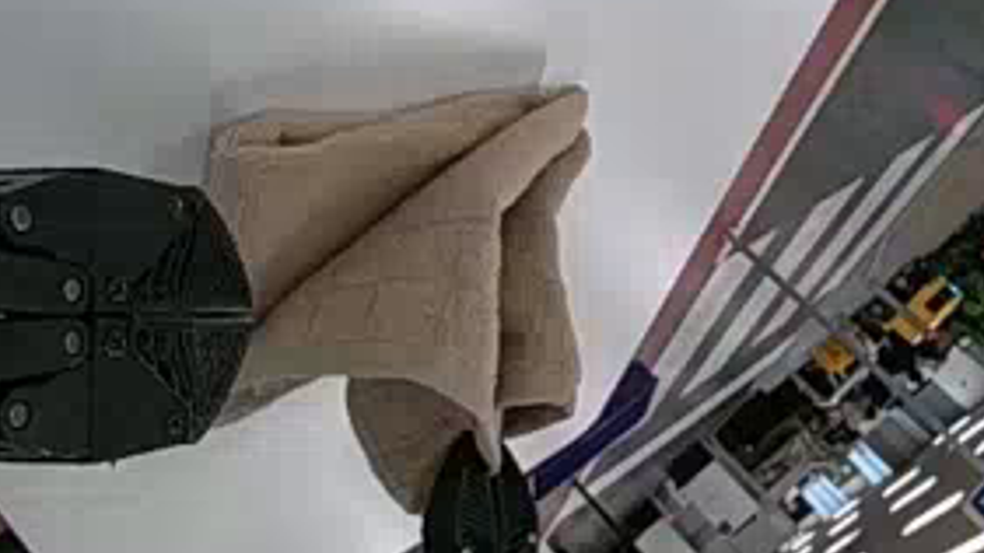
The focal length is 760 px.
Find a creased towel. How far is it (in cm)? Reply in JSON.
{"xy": [386, 208], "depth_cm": 33.6}
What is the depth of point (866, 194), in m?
4.96
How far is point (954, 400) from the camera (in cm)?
905.1
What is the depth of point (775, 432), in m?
8.74
